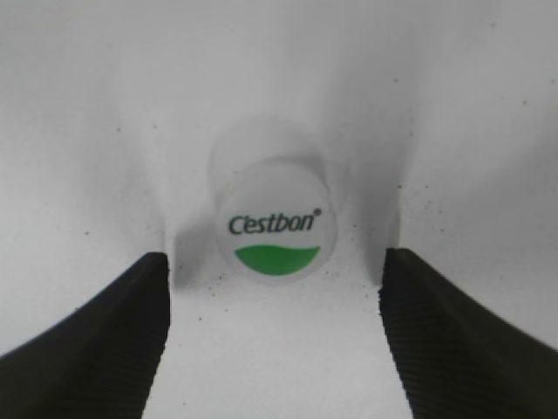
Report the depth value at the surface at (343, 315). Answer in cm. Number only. 12.1
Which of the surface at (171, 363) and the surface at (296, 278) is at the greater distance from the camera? surface at (171, 363)
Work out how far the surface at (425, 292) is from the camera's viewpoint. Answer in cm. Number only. 9.3
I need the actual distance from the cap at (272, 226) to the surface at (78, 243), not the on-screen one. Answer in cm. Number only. 5.7
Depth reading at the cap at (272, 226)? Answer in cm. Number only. 9.8
